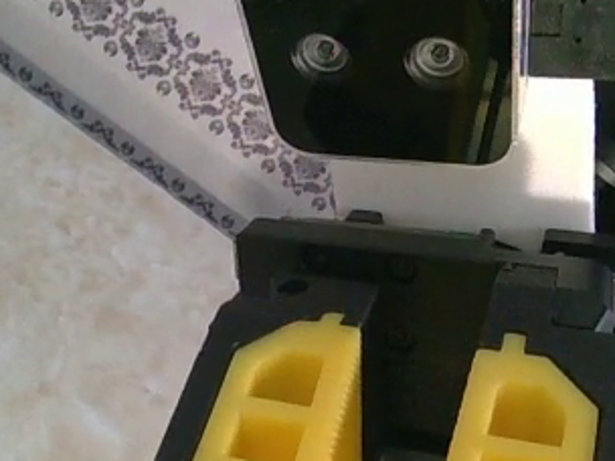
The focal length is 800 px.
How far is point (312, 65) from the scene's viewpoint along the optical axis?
0.14 m

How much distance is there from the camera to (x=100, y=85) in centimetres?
76.1

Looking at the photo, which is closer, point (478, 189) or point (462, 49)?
point (462, 49)

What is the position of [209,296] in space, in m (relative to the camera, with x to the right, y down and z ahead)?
(-0.080, 0.054, 0.653)

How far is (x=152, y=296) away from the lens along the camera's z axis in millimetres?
617

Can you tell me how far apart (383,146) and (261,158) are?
614mm

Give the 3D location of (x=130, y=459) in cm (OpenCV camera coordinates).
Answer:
(-11.3, 14.7, 50.7)

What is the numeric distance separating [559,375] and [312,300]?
0.04 m

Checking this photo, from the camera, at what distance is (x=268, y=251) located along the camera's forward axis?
15.5 centimetres

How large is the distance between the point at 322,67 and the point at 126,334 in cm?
47.3

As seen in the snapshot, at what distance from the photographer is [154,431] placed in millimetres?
532

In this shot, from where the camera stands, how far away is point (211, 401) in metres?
0.12

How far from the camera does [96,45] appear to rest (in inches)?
29.28

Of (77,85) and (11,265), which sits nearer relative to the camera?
(11,265)

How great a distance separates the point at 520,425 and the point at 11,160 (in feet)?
1.91

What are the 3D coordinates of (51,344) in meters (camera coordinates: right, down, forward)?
(-0.171, 0.077, 0.534)

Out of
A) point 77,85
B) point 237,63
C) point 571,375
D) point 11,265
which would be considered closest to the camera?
point 571,375

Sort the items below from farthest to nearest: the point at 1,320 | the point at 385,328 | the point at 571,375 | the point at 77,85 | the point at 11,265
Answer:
the point at 77,85 > the point at 11,265 > the point at 1,320 > the point at 385,328 > the point at 571,375

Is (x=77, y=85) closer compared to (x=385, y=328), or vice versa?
(x=385, y=328)

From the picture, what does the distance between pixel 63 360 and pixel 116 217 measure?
0.16 meters

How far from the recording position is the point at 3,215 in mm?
590

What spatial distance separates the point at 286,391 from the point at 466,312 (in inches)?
1.48

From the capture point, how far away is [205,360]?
13.2 cm
